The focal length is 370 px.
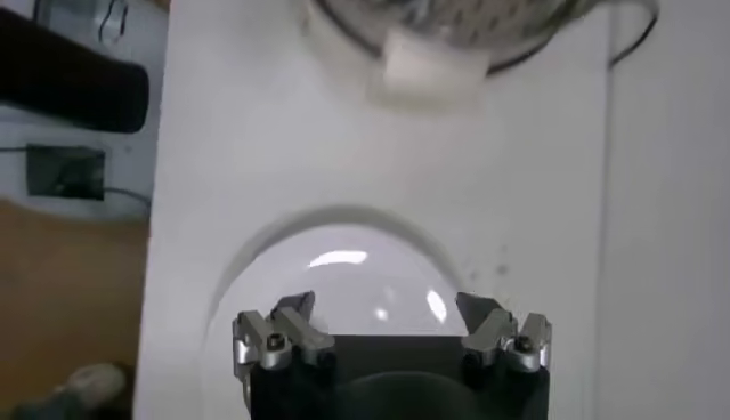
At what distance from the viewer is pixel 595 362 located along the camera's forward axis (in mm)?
513

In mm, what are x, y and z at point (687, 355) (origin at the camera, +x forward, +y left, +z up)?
(527, -452, -204)

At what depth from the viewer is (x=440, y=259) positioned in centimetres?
48.7

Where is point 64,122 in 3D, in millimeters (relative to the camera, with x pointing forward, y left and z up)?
(849, 700, 204)

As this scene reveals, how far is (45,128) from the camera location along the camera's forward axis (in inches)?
34.06

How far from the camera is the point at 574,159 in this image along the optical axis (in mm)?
515

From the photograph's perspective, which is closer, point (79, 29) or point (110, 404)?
point (79, 29)

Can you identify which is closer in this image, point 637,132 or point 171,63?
point 171,63

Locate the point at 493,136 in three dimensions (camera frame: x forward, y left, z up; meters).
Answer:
(0.499, -0.166, 0.101)

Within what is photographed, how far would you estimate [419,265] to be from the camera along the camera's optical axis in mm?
462

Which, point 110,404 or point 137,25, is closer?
point 137,25

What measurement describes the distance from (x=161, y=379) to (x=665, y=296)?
0.674m

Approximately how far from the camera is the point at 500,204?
499 mm

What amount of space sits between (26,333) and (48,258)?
0.738 feet

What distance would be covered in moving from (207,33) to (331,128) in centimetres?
18.9

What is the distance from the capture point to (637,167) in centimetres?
52.2

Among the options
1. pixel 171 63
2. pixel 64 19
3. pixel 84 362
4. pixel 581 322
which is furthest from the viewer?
pixel 84 362

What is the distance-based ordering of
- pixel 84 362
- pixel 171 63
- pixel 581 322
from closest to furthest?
1. pixel 171 63
2. pixel 581 322
3. pixel 84 362

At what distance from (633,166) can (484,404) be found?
532 mm

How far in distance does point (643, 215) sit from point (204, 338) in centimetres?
60.5

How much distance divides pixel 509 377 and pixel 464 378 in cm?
1.8

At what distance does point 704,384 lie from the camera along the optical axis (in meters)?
0.530

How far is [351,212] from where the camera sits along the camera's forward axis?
471mm
